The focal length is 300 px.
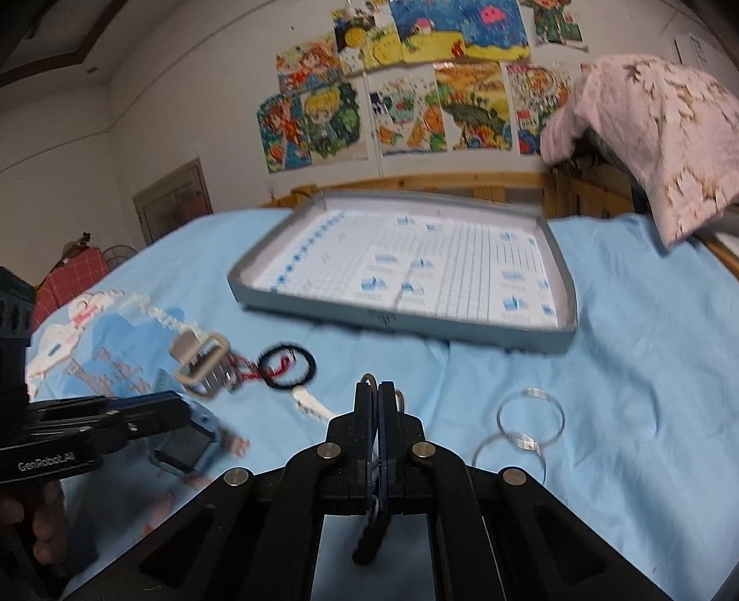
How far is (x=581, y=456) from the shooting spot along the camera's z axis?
0.383 feet

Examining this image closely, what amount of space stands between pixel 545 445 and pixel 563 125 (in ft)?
2.973

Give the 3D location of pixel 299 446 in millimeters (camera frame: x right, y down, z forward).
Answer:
(-46, 94, 172)

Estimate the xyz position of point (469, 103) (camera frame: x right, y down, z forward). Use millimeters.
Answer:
(371, -741, 887)

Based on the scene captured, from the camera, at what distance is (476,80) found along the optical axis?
0.832 m

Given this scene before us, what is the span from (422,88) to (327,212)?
2.758 feet

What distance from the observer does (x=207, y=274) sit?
1.198 feet

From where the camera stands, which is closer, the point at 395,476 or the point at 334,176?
the point at 395,476

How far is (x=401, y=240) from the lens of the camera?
37.4 centimetres

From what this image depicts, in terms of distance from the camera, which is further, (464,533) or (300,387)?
(300,387)

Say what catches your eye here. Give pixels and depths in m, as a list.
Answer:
- watch [183, 446]: 0.144 m

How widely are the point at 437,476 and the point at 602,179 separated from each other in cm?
89.9

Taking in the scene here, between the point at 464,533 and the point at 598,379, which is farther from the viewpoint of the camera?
the point at 598,379

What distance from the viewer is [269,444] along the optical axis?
0.175 metres

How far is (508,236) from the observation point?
0.356 m

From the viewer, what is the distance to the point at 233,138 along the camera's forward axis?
124.0 centimetres

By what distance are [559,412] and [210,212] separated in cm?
181.9

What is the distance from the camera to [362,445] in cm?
8.1
